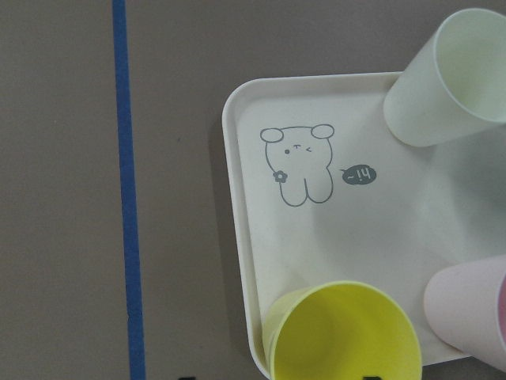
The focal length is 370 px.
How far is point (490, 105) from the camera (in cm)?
25.9
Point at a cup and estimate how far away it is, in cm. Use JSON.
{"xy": [448, 96], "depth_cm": 22.0}
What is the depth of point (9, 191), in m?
0.248
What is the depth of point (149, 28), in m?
0.287
